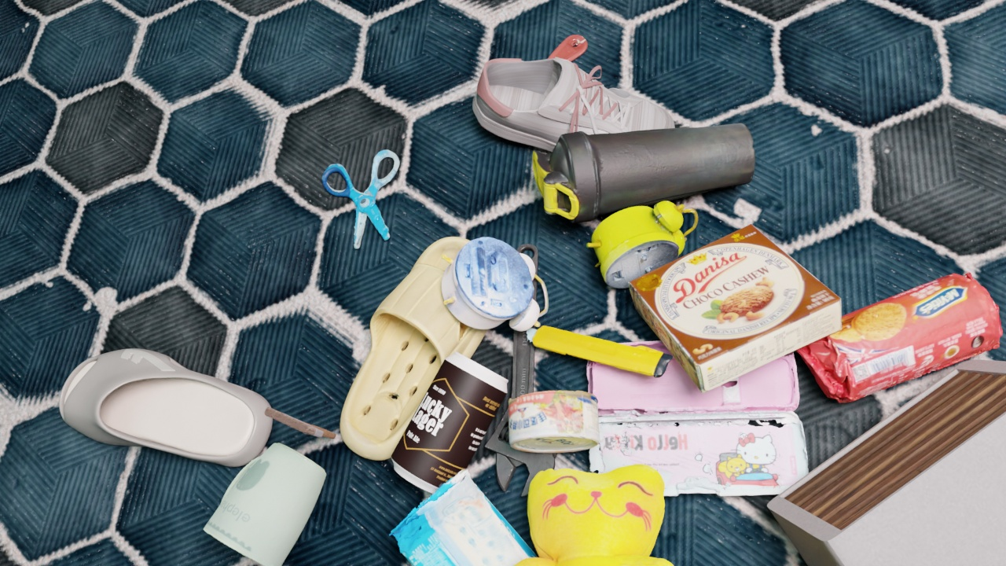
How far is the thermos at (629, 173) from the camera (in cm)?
76.1
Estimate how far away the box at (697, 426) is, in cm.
70.0
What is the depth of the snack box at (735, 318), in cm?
69.3
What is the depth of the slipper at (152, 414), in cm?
78.3
